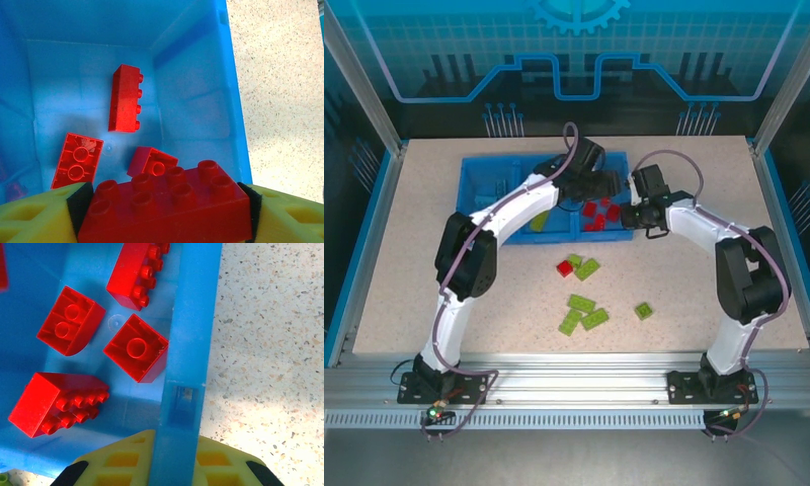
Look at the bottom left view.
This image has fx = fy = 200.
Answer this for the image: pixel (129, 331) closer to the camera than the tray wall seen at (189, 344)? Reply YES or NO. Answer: NO
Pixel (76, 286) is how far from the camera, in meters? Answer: 0.179 meters
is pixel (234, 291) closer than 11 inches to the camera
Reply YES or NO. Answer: YES
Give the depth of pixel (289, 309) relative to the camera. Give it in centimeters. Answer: 15.4 centimeters
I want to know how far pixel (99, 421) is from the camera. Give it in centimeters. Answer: 16.1 centimeters
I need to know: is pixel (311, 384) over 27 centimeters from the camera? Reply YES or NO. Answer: NO
